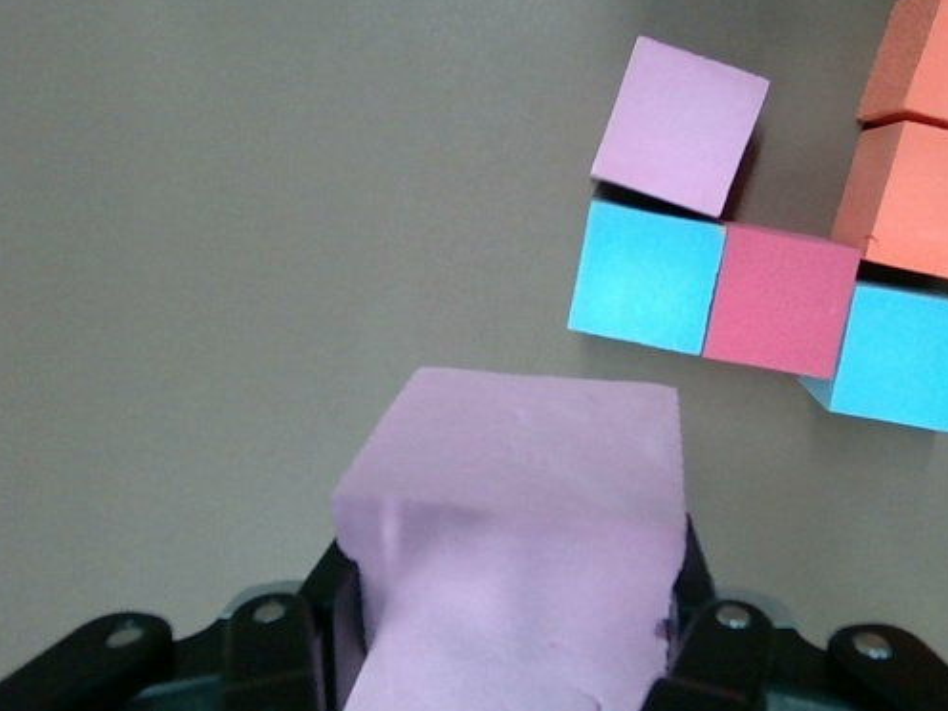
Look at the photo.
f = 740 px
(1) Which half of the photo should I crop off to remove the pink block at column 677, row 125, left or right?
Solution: right
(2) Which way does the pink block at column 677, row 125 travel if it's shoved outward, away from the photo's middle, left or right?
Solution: right
